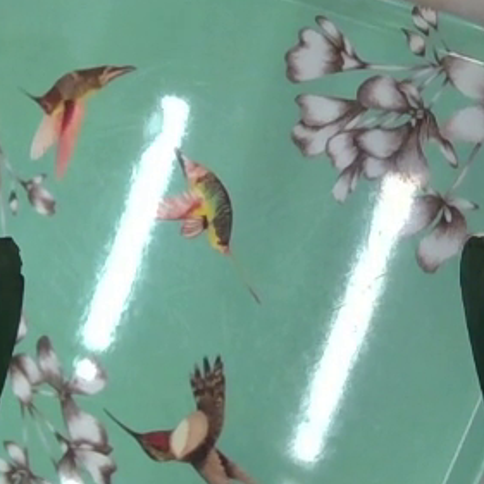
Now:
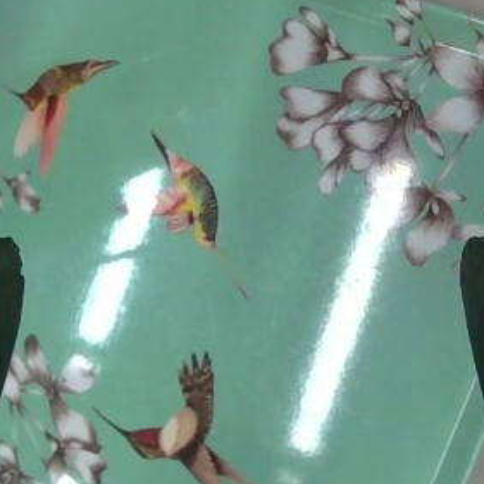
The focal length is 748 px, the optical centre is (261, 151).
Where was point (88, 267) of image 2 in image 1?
[101, 270]
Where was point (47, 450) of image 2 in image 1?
[57, 451]
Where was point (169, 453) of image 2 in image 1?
[179, 456]
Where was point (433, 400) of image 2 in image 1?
[443, 406]
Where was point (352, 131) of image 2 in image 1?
[366, 139]
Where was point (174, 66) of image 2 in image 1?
[191, 72]
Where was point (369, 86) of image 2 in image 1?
[384, 95]
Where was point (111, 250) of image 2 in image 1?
[124, 253]
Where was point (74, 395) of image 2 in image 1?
[86, 396]
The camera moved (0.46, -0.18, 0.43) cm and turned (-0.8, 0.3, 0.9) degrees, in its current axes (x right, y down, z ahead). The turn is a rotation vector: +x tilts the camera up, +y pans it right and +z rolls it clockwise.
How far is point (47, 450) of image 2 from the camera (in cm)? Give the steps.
In image 1: (57, 451)
Lens distortion: small
Without the rotation = (57, 451) rotated by (0.8, -0.3, -0.9) degrees = (59, 443)
Shift in x = 59 - 47 = 12 px
Pixels from centre = 59 - 261 = -202 px
Depth = (focal length × move right - pixels from centre × move ahead) / shift = (748 × 0.46 - (-202) × 0.43) / 12 = (344.08 - (-86.86)) / 12 = 430.94 / 12 = 35.9 cm
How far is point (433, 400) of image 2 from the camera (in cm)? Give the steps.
In image 1: (443, 406)
Lens distortion: small
Without the rotation = (443, 406) rotated by (0.8, -0.3, -0.9) degrees = (442, 391)
Shift in x = 442 - 433 = 9 px, too small to triangulate
Depth ≈ 28.1 cm
